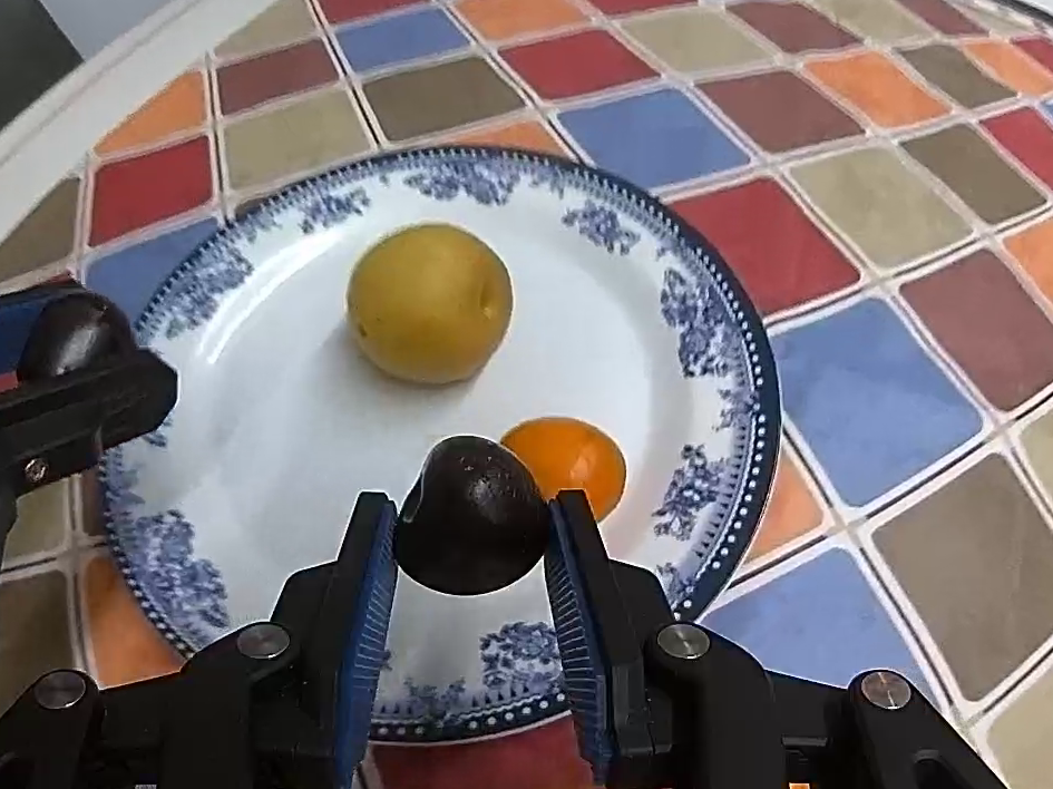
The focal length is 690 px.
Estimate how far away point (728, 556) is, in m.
0.163
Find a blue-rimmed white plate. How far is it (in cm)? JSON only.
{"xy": [636, 332], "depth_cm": 22.3}
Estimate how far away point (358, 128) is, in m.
0.323
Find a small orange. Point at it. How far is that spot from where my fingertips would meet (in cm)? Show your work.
Where the fingertips would meet: at (476, 518), depth ≈ 12.9 cm
Small orange: at (562, 454), depth ≈ 17.1 cm
Ahead = object depth - fingertip depth = 17.1 - 12.9 = 4.2 cm
Right of the fingertips ≈ 2.2 cm
Down from the fingertips ≈ -0.5 cm
Straight-line distance = sqrt(ahead^2 + right^2 + down^2) = sqrt(4.2^2 + 2.2^2 + (-0.5)^2) = 4.8 cm
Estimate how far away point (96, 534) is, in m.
0.198
